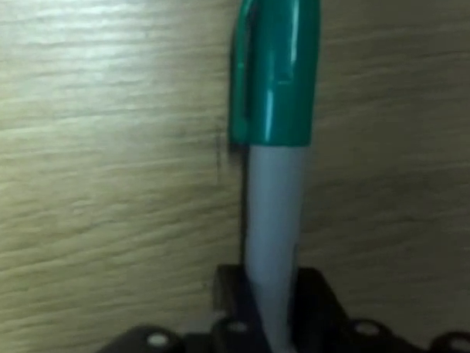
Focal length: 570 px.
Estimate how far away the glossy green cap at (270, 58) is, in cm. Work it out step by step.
Actual span: about 2.3 cm
Edges: (233, 56), (317, 61)
Span in the image = sqrt((317 - 233)^2 + (61 - 56)^2) = 84 px
Depth = focal length * actual span / span in the image = 570 * 2.3 / 84 = 15.6 cm
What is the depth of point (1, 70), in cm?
17.0
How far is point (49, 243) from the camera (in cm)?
18.3
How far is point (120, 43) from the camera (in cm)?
17.0
